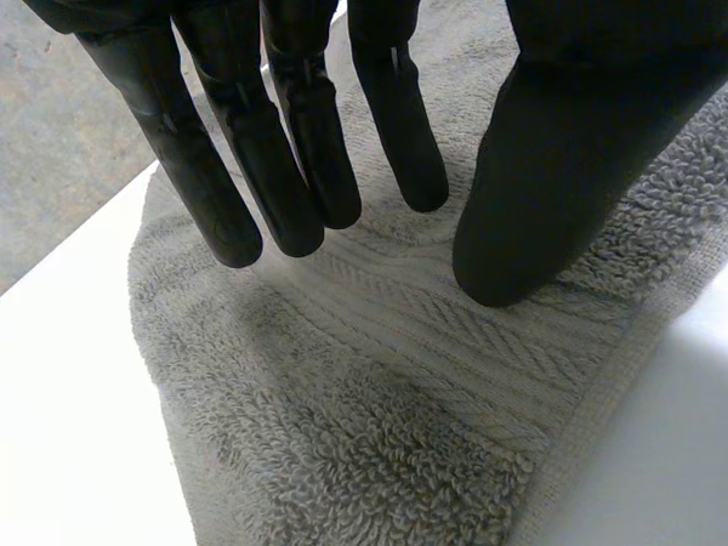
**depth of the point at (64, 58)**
0.51 meters.

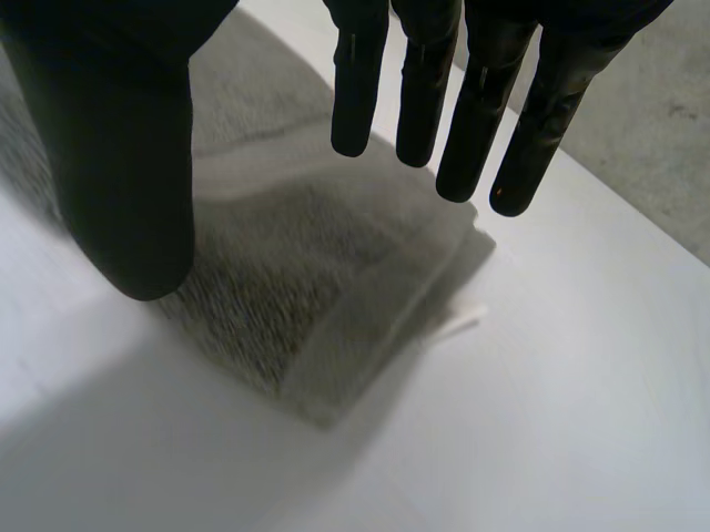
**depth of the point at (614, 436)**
0.20 meters.

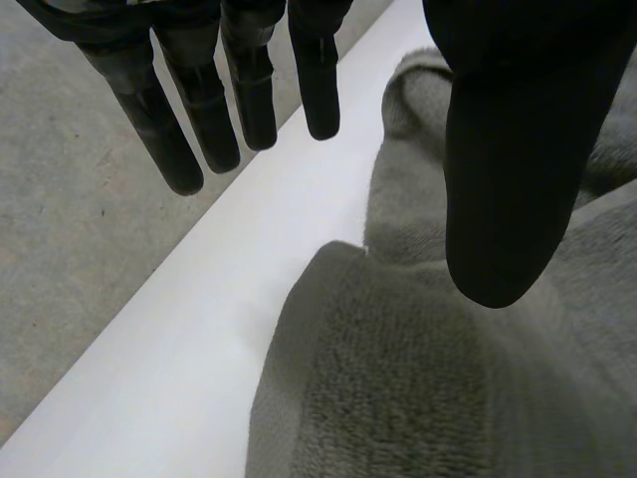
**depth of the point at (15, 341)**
0.47 meters.

